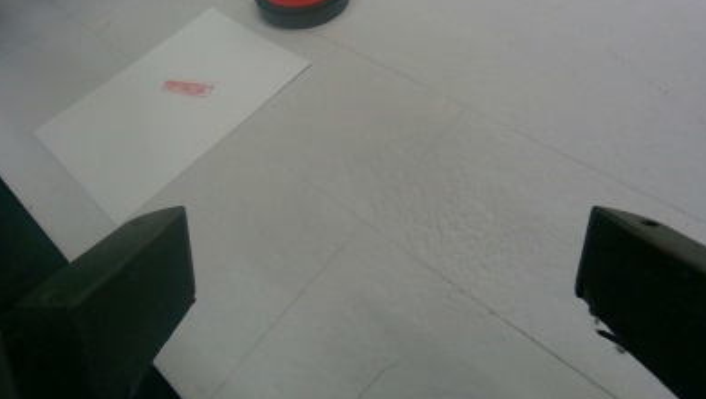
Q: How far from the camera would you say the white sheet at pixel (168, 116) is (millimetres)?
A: It's 240 millimetres away.
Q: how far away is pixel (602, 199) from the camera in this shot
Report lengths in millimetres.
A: Its depth is about 186 millimetres.
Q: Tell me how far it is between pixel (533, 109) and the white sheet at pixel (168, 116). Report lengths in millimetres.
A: Somewhere around 215 millimetres.
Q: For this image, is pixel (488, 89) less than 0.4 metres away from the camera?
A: yes
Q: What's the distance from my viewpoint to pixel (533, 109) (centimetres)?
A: Estimated at 21.7 centimetres.
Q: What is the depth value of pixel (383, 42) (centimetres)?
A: I'd say 25.6 centimetres.
